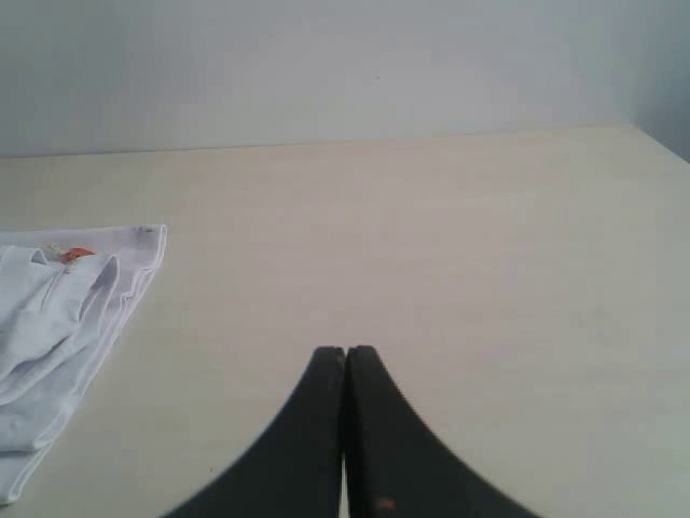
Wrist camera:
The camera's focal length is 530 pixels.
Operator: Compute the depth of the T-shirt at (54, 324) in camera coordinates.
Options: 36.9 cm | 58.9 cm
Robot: 36.9 cm
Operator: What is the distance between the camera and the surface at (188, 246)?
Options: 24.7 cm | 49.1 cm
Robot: 49.1 cm
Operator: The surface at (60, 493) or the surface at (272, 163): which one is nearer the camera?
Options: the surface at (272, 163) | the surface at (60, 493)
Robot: the surface at (60, 493)
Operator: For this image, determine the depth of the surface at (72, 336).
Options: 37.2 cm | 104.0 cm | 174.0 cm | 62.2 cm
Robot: 37.2 cm
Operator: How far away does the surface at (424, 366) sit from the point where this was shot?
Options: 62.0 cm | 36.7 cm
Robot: 36.7 cm
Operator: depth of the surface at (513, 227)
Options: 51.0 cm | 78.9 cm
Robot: 51.0 cm
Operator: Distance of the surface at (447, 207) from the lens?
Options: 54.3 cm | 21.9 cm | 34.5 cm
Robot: 54.3 cm
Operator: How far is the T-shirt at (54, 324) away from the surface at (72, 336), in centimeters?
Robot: 1.4 cm.
